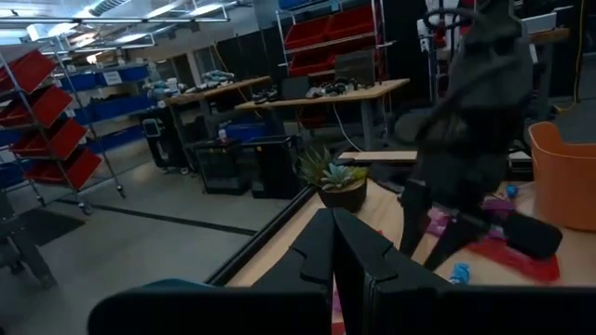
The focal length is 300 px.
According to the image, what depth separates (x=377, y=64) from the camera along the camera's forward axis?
327.0 cm

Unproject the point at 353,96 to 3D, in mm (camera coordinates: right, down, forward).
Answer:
(455, -627, 2559)

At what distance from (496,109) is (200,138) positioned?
12.801 ft

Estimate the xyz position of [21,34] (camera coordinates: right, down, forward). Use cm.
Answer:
(-396.7, -193.1, 426.9)

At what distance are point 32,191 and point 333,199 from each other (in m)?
4.847

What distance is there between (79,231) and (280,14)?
3239mm

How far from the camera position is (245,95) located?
3857 mm

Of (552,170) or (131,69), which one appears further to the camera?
(131,69)

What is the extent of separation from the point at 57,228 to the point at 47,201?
1116 mm

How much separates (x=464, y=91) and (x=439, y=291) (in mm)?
259

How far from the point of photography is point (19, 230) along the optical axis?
6.631 ft

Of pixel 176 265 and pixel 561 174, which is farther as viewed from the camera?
pixel 176 265

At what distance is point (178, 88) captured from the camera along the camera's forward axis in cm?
366.9

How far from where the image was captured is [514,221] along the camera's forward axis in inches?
10.11

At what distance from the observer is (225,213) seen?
2671mm

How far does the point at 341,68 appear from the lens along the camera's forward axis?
331.2 cm

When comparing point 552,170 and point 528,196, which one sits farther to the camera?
point 528,196

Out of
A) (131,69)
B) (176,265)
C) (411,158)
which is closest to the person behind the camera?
(411,158)

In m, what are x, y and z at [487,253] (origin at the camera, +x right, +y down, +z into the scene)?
(0.262, 0.117, 0.417)

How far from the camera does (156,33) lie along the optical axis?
16.627 feet

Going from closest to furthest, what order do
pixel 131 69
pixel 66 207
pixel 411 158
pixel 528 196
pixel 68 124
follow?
pixel 528 196
pixel 411 158
pixel 68 124
pixel 66 207
pixel 131 69

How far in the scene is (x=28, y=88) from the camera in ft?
9.312

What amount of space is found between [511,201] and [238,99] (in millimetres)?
3688
